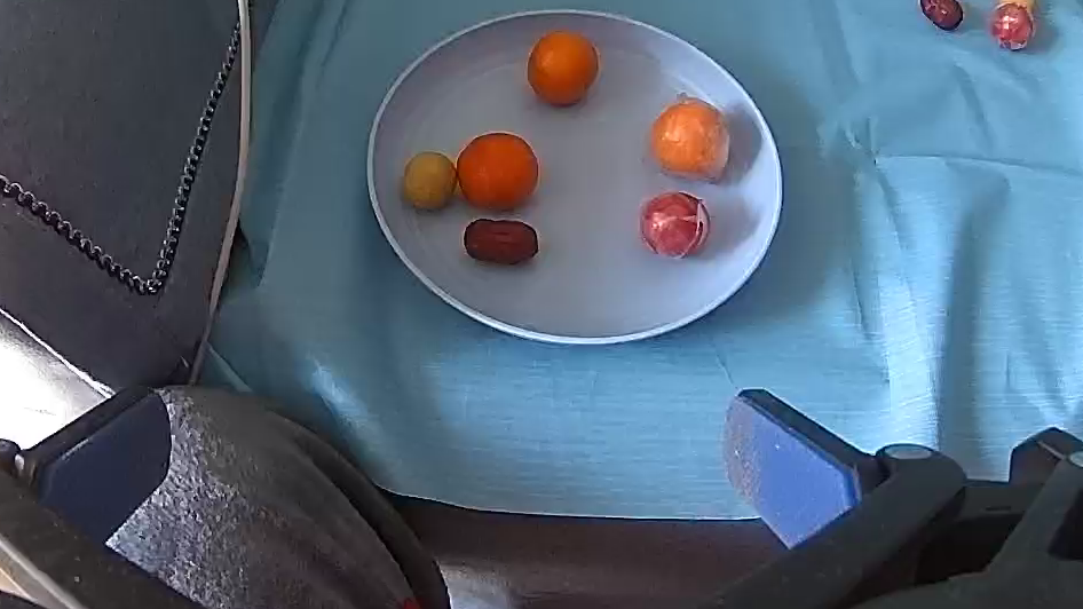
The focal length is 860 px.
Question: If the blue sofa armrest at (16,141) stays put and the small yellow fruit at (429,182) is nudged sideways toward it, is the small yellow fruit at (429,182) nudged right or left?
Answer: Left.

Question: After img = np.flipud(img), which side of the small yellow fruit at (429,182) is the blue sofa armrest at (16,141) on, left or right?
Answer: Left.

